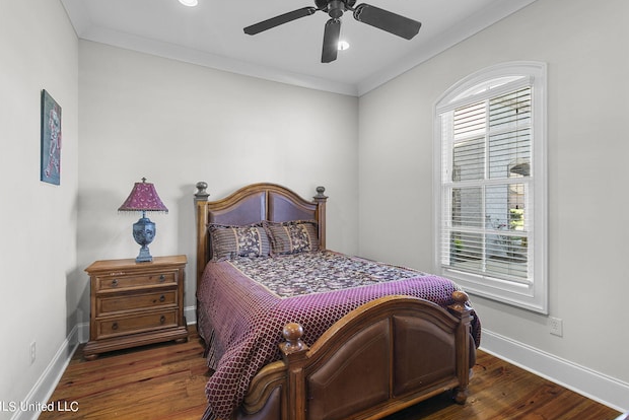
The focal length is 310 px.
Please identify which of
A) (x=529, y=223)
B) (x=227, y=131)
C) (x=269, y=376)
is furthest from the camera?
(x=227, y=131)

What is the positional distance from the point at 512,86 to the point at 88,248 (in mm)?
3976

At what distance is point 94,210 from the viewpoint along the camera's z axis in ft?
9.79

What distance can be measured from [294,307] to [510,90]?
7.92 ft

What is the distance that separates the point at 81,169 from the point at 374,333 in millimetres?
2987

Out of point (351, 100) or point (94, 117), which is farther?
point (351, 100)

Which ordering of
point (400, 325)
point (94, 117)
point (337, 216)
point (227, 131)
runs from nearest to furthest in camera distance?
point (400, 325) < point (94, 117) < point (227, 131) < point (337, 216)

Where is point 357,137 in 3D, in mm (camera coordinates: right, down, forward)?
(611, -1030, 4451)

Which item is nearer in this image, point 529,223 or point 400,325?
point 400,325

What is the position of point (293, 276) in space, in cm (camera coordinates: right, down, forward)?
(-15, 49, 233)

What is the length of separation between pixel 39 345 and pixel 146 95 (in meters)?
2.35

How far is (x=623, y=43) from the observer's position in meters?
1.93

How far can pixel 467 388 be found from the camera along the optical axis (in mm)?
2024

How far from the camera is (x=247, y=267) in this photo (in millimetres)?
2688

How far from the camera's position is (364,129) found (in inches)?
170

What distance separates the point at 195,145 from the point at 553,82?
3244 millimetres

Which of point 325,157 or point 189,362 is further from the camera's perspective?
point 325,157

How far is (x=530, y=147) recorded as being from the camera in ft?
7.96

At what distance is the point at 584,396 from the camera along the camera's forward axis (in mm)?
2063

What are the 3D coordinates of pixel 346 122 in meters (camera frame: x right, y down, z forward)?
(0.45, -1.23, 4.38)

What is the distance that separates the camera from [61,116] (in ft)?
7.90

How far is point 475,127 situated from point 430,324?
6.33 ft

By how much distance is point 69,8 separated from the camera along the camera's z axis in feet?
8.29
